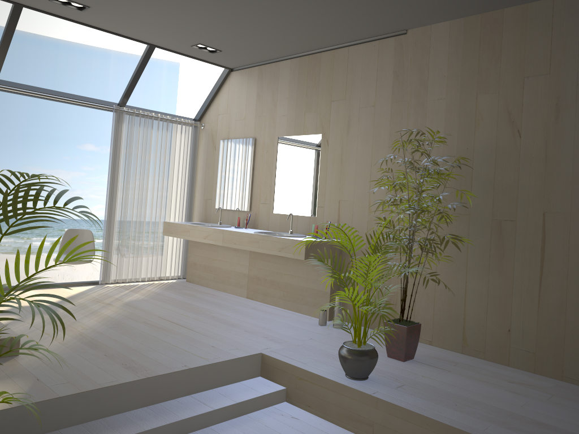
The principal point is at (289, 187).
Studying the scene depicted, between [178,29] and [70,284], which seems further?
[70,284]

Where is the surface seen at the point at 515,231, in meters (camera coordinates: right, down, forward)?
(1.70, 0.33, 3.77)

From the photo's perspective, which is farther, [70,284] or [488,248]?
[70,284]

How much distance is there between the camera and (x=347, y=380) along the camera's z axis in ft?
10.5

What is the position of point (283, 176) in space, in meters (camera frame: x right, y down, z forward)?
(-0.07, -0.12, 5.56)

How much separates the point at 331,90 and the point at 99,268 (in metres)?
12.7

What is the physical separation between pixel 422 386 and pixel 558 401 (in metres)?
0.82

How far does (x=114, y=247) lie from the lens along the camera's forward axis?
5898mm

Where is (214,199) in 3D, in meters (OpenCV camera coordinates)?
(-0.97, 0.16, 6.42)

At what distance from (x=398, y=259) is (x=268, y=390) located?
1707 mm

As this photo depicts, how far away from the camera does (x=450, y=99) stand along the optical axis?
13.8ft

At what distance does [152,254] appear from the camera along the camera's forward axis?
6204 millimetres

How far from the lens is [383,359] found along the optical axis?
369 cm

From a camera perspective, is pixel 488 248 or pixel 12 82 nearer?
pixel 488 248

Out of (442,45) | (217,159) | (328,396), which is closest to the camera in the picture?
(328,396)

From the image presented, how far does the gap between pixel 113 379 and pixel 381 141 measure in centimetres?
301

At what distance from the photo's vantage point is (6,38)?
476 centimetres

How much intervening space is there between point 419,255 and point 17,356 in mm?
3113

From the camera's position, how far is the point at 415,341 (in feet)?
12.2

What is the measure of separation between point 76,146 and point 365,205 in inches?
502

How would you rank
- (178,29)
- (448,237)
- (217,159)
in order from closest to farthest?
(448,237)
(178,29)
(217,159)

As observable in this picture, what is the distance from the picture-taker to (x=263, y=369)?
362 centimetres

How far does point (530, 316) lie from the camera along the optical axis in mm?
3654
